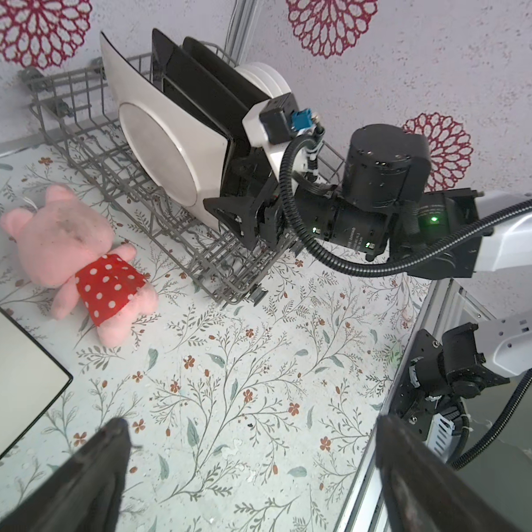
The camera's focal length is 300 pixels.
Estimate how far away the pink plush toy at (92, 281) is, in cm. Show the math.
Physical size ≈ 18.6 cm
Endpoints: (45, 204), (127, 336)
Apparent size = √((127 − 45)² + (336 − 204)²) = 155 px
Depth = focal length × physical size ÷ apparent size = 300 × 18.6 ÷ 155 = 36.0 cm
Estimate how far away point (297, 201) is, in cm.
32.8
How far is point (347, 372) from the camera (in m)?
0.51
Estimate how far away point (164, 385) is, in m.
0.40
